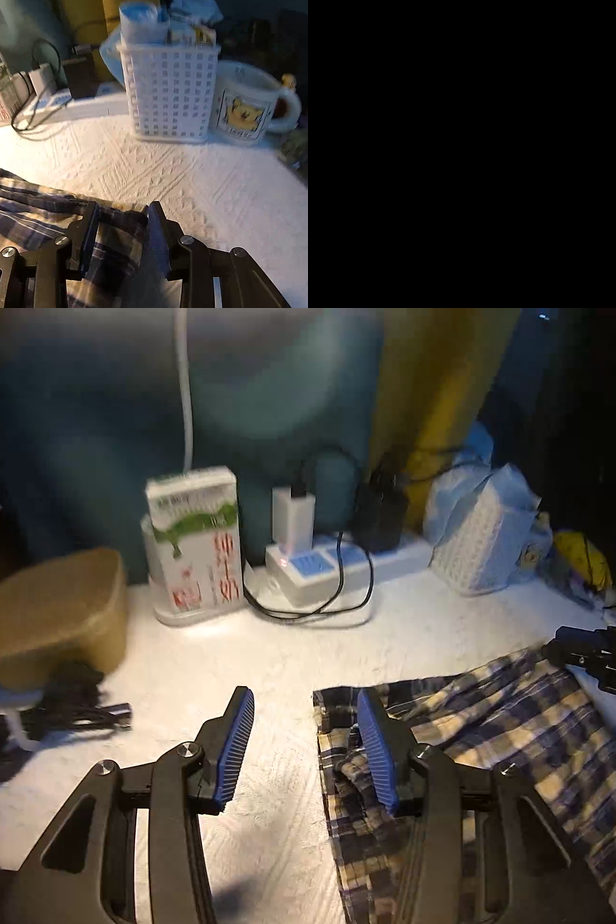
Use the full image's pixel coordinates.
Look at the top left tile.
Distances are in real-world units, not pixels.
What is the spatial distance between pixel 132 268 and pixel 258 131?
0.200 meters

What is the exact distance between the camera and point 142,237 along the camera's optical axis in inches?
4.76

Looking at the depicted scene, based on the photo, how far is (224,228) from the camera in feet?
0.466

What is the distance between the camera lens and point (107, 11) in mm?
172

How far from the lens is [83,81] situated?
0.230 meters

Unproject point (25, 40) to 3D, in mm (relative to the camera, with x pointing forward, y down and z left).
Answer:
(181, -183, 188)

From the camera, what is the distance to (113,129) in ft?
0.774

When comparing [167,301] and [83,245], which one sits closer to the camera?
[83,245]

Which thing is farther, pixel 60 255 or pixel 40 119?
pixel 40 119

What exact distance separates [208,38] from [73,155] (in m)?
0.198

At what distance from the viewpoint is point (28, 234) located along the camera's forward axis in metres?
0.097

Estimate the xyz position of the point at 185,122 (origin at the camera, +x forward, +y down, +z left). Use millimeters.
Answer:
(196, -34, -36)

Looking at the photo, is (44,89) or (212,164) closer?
(212,164)

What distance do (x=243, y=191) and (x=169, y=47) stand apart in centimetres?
15.4

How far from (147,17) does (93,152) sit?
16.1cm

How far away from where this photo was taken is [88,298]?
0.076 m

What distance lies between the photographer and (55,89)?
265mm
